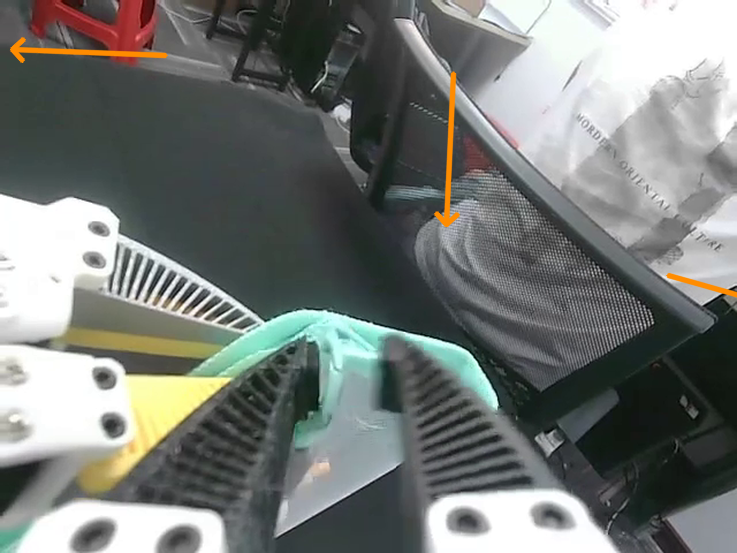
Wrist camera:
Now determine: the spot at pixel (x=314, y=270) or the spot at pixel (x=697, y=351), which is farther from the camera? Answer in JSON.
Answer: {"answer": "spot at pixel (x=697, y=351)"}
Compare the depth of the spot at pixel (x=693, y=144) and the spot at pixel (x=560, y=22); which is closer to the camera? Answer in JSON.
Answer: {"answer": "spot at pixel (x=693, y=144)"}
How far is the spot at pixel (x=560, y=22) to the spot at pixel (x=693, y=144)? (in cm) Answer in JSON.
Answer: {"answer_cm": 129.8}
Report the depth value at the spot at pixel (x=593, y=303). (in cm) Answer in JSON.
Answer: {"answer_cm": 55.8}
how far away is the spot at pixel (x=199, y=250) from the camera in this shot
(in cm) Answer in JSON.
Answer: {"answer_cm": 46.9}
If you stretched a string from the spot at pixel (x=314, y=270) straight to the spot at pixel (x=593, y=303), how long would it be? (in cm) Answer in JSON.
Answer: {"answer_cm": 29.7}
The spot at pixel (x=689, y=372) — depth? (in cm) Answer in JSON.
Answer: {"answer_cm": 119.5}
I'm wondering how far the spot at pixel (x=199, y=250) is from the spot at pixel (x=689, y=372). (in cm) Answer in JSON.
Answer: {"answer_cm": 117.7}
